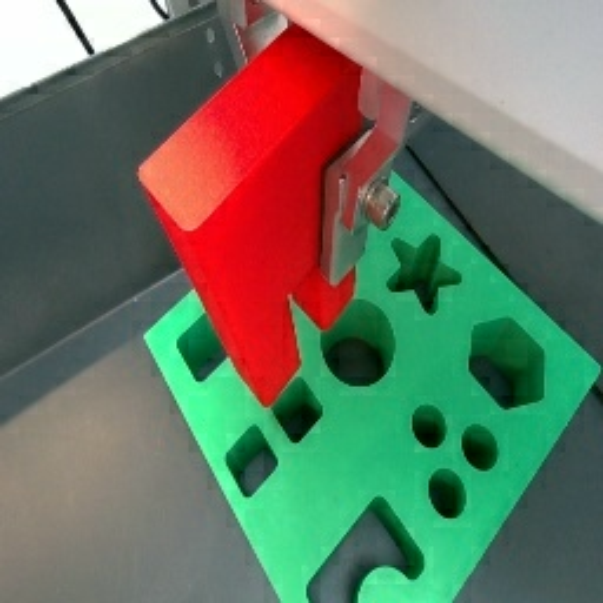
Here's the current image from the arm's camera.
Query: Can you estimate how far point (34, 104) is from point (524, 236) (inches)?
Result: Around 15.5 in
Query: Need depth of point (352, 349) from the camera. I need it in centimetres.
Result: Around 30.9 cm
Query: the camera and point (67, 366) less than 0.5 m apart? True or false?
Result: True
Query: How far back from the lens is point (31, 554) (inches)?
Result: Around 10.6 in
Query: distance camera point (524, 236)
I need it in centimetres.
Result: Around 31.9 cm
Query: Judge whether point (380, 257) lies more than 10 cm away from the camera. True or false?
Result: True
